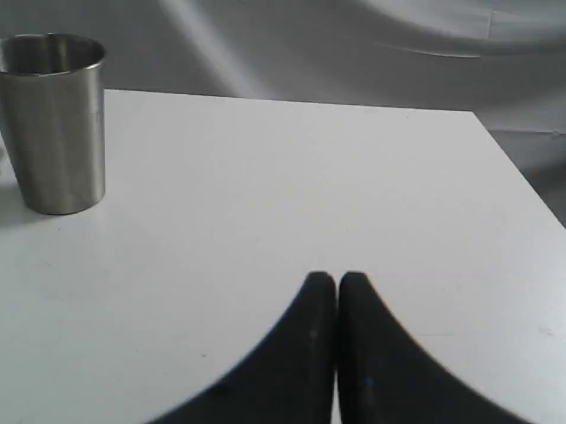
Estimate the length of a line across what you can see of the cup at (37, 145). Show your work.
Real size ≈ 13.9 cm
Edge pixels: (37, 35), (37, 212)
Size in the image = 212 - 35 = 177 px
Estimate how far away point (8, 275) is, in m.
0.356
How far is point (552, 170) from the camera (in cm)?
120.8
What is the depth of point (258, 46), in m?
0.942
